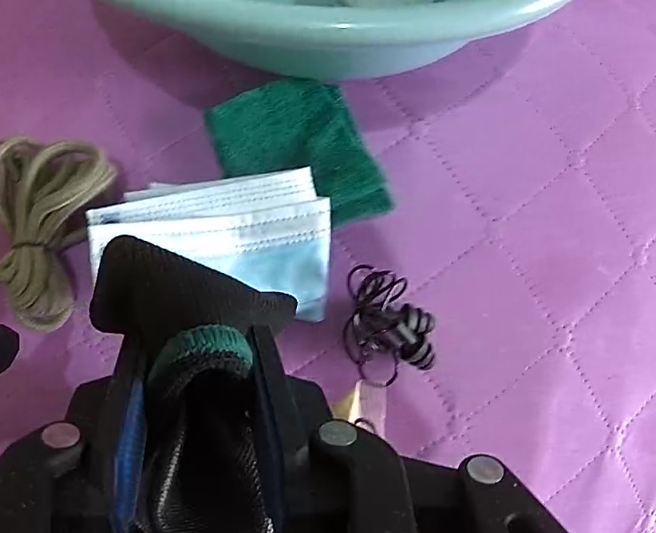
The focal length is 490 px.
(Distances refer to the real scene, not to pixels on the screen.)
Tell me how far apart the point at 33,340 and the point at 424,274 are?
0.601ft

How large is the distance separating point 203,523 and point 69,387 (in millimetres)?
135

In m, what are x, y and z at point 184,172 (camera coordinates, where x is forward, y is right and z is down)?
(0.218, -0.066, -0.044)

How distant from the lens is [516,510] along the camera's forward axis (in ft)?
0.226

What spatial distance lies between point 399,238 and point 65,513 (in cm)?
17.6

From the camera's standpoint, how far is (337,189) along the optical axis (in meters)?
0.204

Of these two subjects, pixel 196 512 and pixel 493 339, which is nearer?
pixel 196 512

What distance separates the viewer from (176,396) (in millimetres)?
103

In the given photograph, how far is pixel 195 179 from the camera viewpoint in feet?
0.714

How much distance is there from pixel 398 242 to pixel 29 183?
6.58 inches

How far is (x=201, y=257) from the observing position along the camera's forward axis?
18.5 centimetres

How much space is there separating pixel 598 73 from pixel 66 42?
0.995 feet

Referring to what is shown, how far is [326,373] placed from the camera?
20.5cm

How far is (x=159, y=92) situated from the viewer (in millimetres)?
225

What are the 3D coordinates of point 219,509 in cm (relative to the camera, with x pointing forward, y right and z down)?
(10.1, -2.1, 5.6)

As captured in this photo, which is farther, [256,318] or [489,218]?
[489,218]

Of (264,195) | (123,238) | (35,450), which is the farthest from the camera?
(264,195)

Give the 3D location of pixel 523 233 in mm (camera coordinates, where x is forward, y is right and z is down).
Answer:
(215, 91, -13)

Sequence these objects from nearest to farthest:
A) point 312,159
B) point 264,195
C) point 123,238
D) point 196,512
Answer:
point 196,512 → point 123,238 → point 264,195 → point 312,159

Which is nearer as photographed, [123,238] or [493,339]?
[123,238]

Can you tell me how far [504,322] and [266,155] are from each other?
12.9cm

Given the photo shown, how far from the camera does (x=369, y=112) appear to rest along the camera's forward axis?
0.226 metres

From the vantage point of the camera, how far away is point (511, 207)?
8.54 inches
